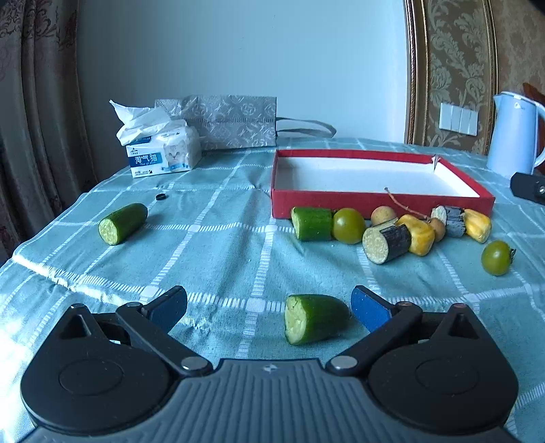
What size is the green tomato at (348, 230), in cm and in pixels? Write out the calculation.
Actual size ≈ 3.4 cm
Opposite edges: (348, 243), (350, 207)
Size in the image = sqrt((350 - 348)^2 + (243 - 207)^2) = 36 px
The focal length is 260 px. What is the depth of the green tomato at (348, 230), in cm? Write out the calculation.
Distance from the camera = focal length * actual size / size in the image = 260 * 3.4 / 36 = 24.6 cm
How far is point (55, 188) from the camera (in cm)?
66.1
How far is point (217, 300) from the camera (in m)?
0.184
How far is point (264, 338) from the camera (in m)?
0.156
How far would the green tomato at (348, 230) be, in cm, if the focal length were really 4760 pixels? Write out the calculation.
Distance from the camera = focal length * actual size / size in the image = 4760 * 3.4 / 36 = 449.6 cm
